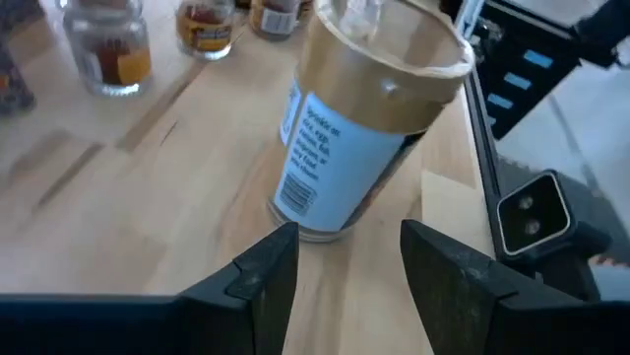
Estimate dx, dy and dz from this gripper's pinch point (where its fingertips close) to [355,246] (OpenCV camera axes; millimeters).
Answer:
(12, 19, 73)

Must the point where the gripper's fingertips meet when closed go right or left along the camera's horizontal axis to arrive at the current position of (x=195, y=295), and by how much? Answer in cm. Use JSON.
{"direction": "left", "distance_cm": 3.3}

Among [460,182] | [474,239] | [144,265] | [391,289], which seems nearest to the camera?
[144,265]

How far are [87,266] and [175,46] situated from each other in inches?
6.93

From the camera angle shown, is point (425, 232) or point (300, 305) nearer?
point (425, 232)

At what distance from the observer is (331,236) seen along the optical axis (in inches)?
6.71

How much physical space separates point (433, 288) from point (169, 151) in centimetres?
16.2

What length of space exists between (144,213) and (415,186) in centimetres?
17.1

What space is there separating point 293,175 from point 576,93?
263.8 cm

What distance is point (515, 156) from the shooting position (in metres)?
1.599

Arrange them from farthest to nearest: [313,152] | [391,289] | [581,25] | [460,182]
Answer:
[581,25]
[460,182]
[391,289]
[313,152]

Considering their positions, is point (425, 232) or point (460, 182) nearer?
point (425, 232)

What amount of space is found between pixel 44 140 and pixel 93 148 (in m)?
0.023

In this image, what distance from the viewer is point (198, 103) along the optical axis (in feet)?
0.703

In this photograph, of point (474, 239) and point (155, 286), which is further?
point (474, 239)

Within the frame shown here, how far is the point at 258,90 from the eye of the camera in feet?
0.788

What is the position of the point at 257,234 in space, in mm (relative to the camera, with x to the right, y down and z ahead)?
(-32, 29, 170)

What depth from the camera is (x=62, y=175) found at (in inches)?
6.22

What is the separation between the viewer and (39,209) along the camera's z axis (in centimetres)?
14.5

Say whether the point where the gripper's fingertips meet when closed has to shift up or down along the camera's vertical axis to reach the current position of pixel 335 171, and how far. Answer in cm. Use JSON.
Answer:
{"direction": "up", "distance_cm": 2.3}

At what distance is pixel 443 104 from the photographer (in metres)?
0.105

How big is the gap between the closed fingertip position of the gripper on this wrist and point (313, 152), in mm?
35

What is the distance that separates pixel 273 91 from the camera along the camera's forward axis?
24.4 centimetres

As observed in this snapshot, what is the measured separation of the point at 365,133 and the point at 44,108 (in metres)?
0.185

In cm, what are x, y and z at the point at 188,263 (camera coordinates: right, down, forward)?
(-6.1, 4.0, 15.0)

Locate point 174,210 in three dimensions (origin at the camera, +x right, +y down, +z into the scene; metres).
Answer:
(-0.074, 0.016, 0.164)

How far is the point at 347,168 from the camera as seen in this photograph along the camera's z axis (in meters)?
0.124
